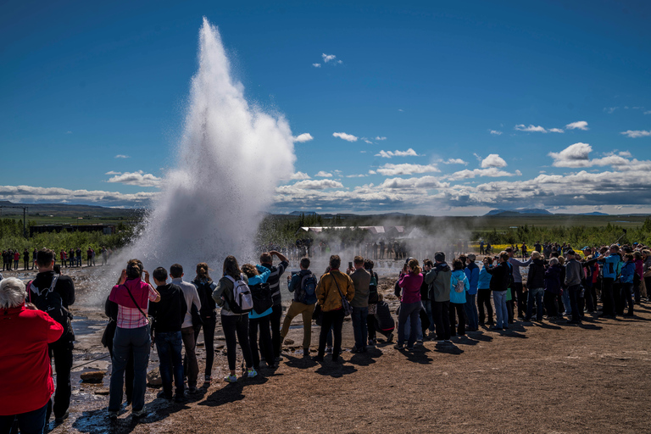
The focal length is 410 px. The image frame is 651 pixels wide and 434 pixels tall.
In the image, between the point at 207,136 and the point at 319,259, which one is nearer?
the point at 207,136

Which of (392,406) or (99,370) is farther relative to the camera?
(99,370)

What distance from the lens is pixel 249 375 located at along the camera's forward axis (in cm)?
729

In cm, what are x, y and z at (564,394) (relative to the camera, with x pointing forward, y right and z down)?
(614, 358, 265)

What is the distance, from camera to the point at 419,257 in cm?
4241

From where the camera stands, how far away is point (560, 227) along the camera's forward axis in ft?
244

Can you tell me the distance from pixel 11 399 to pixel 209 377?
12.3 feet

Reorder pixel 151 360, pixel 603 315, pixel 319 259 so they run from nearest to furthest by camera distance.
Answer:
pixel 151 360, pixel 603 315, pixel 319 259

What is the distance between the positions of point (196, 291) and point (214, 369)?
2.80 m

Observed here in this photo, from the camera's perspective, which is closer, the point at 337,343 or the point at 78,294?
the point at 337,343

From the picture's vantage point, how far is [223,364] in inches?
341

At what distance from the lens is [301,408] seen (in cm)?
603

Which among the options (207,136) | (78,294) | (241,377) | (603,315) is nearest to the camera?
(241,377)

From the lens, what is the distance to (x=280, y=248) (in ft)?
142

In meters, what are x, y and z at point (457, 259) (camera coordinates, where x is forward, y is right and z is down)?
(9.59, 3.07, 1.00)

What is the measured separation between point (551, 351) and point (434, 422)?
4.82 metres

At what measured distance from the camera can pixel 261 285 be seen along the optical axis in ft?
23.9

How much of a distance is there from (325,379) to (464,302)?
14.3 ft

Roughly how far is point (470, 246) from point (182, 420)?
5926cm

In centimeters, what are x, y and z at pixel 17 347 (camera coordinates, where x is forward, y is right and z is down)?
(353, -264, 112)

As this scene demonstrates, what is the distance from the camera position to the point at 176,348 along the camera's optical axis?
6117mm

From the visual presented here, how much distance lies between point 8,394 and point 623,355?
32.3 ft

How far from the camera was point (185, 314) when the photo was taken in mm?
6273
